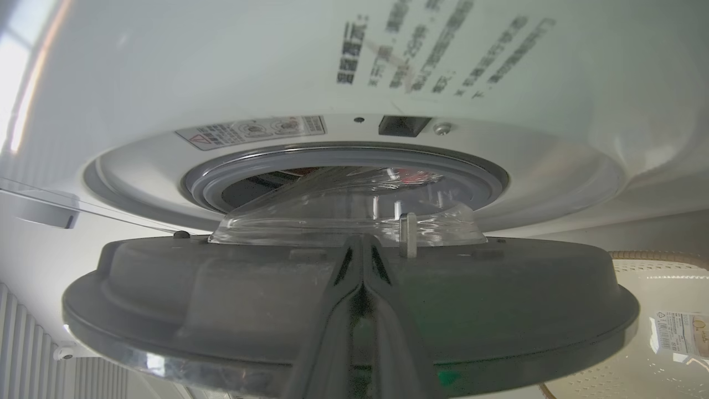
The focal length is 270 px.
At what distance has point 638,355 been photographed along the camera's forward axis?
14.56 inches

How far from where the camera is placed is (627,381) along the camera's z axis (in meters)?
0.357
